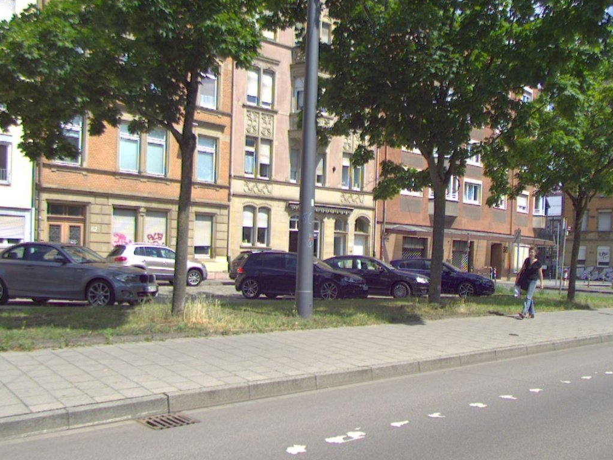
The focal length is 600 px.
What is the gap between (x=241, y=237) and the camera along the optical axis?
31.0 metres

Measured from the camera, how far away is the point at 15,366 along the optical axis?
22.4ft

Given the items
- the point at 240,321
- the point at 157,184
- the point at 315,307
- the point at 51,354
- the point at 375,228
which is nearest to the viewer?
the point at 51,354

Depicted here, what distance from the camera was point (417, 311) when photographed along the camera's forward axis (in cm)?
1404

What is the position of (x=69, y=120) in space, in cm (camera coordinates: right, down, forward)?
(-407, -180, 1039)

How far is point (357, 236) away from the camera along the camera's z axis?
3619 cm

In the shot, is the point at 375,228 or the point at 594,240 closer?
the point at 375,228

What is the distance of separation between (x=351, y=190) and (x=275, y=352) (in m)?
27.5

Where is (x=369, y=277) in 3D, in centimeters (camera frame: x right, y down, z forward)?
(206, 149, 1951)

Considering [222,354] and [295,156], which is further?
[295,156]

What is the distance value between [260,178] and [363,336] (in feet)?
72.4

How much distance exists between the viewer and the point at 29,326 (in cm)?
927

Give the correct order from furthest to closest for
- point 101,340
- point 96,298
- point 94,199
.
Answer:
point 94,199 → point 96,298 → point 101,340

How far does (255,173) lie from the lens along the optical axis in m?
31.7

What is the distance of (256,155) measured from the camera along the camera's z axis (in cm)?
3179

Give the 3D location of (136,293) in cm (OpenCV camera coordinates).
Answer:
(-364, 133, 1278)

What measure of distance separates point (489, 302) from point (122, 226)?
16965 millimetres

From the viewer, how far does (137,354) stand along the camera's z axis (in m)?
7.80

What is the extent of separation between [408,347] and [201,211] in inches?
844

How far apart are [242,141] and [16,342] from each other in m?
24.1

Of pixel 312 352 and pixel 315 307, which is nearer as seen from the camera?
pixel 312 352

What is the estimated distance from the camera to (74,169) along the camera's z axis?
25.5 m

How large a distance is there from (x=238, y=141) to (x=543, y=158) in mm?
16708
